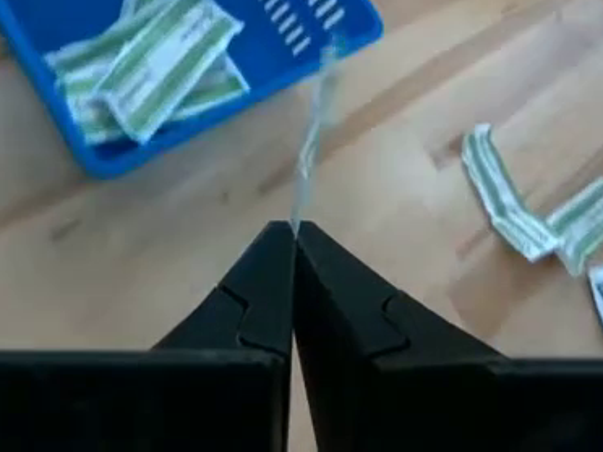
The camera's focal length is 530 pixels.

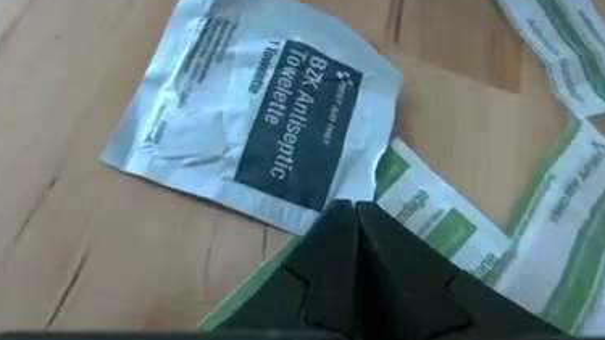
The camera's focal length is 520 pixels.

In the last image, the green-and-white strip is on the right.
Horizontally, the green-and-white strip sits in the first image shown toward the left.
